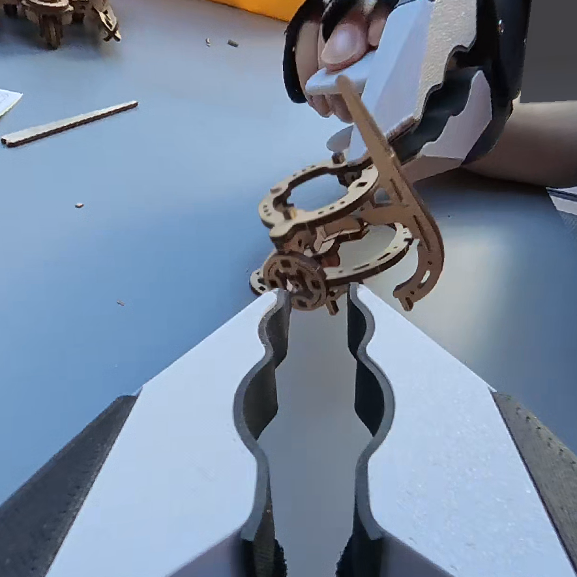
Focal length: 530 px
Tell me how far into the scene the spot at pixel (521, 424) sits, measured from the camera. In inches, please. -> 3.3
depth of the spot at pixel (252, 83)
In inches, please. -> 17.6
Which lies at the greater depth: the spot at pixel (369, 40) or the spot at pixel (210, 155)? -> spot at pixel (210, 155)
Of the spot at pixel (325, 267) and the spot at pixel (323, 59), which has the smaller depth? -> spot at pixel (325, 267)
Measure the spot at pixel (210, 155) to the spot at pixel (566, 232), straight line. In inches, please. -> 10.2
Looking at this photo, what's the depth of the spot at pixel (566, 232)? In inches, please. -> 14.9
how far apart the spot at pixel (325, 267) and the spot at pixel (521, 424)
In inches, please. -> 3.9
